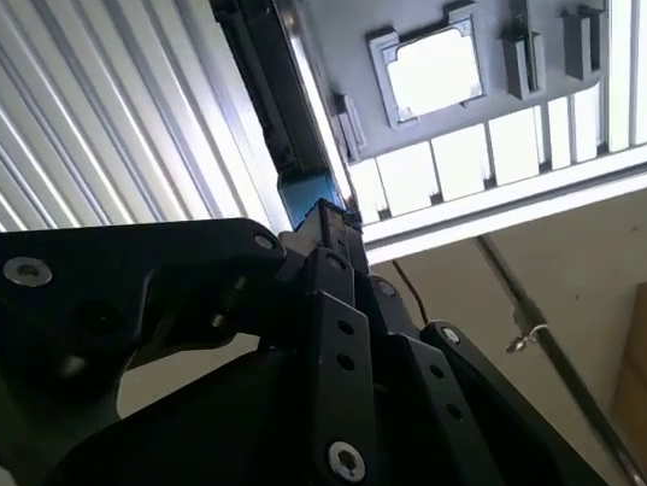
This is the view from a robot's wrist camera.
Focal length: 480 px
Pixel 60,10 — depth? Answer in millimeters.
276 mm
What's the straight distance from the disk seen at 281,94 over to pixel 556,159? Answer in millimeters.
251 mm
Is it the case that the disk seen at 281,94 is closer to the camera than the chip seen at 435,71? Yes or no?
Yes
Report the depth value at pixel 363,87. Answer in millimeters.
296 mm
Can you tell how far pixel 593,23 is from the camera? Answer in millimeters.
266 mm
